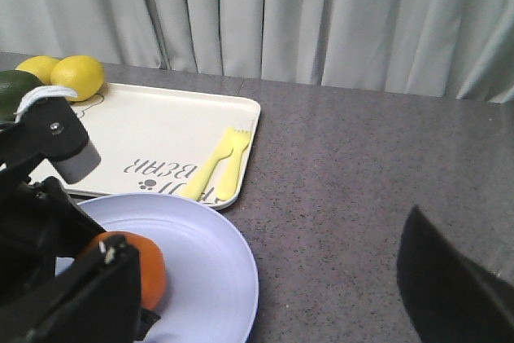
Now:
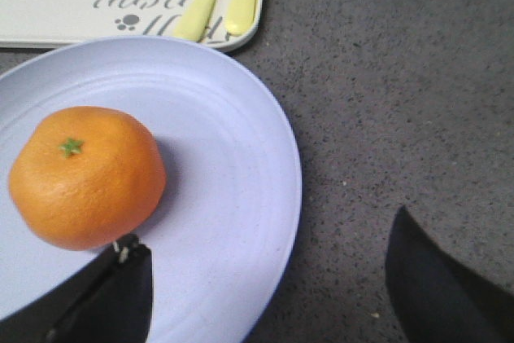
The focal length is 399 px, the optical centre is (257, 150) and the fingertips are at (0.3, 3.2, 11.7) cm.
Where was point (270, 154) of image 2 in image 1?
[239, 280]
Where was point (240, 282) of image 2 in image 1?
out of view
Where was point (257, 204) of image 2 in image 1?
[226, 312]
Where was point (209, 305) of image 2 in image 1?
out of view
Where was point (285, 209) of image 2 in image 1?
[245, 313]
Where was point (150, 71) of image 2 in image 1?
[161, 217]
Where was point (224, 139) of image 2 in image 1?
[208, 268]
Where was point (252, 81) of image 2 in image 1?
[232, 230]
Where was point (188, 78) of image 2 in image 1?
[187, 224]
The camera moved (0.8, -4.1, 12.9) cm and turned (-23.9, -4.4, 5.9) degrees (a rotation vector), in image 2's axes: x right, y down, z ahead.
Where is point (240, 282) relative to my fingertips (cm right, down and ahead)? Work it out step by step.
Match in image 1: out of view, so can't triangulate
Depth ~ 19.9 cm
Right of the camera = (x - centre x) * depth / focal length = (240 - 257) * 19.9 / 399 = -0.8 cm
Down from the camera = (y - centre y) * depth / focal length = (282 - 150) * 19.9 / 399 = 6.6 cm
From the fingertips = (right, down, depth) - fingertips = (-0.8, 6.6, 19.9) - (0.3, 3.2, 11.7) = (-1.1, 3.4, 8.2) cm
Between the fingers? no
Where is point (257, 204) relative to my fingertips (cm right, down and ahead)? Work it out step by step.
Match in image 1: (226, 312)
Lens distortion: small
Without the rotation = (226, 312) rotated by (23.9, 4.4, -5.9) degrees = (266, 138)
Parallax in y = 138 - 204 = -66 px
Pixels from centre = 138 - 150 = -12 px
Depth = (focal length * move down - pixels from centre * move ahead) / parallax = (399 * (-4.1) - (-12) * 12.9) / (-66) = (-1635.9 - (-154.8)) / (-66) = -1481.1 / (-66) = 22.4 cm
Right of the camera = (x - centre x) * depth / focal length = (257 - 257) * 22.4 / 399 = 0.0 cm
Down from the camera = (y - centre y) * depth / focal length = (204 - 150) * 22.4 / 399 = 3.0 cm
From the fingertips = (right, down, depth) - fingertips = (0.0, 3.0, 22.4) - (0.3, 3.2, 11.7) = (-0.3, -0.2, 10.7) cm
Between the fingers? no
